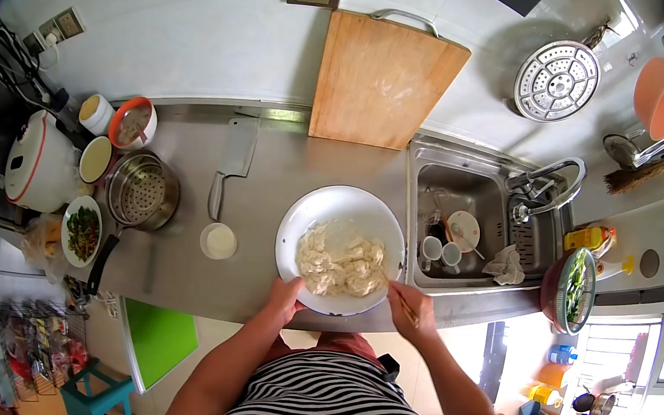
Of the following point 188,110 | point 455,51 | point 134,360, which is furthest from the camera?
point 188,110

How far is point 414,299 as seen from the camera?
1.328 feet

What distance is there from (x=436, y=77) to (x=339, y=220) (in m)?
0.383

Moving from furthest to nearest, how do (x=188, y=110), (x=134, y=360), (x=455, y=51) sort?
(x=188, y=110)
(x=134, y=360)
(x=455, y=51)

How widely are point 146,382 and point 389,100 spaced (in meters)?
1.231

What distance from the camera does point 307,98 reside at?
58.0cm

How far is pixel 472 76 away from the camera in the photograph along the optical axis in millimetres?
449

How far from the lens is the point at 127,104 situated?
51.2cm

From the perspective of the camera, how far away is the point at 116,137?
0.507m

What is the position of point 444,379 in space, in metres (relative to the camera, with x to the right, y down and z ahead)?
(0.184, 0.283, 0.332)

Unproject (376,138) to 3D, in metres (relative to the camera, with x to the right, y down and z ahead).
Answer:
(0.116, -0.180, 0.658)

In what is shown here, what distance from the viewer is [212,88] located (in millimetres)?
554

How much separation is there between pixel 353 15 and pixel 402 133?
345 millimetres

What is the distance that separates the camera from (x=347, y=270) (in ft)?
1.832

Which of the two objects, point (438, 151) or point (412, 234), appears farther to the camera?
point (438, 151)

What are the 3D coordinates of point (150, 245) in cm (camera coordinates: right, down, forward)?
(-50.4, 10.3, 59.1)

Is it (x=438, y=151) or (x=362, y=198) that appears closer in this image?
(x=362, y=198)

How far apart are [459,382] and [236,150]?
2.235 feet

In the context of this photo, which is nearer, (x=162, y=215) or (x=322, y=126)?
(x=162, y=215)

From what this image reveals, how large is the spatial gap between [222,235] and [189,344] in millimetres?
839

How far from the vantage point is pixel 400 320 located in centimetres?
39.8

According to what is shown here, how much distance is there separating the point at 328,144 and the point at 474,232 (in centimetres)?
61.0

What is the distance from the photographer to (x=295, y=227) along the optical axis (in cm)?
55.5
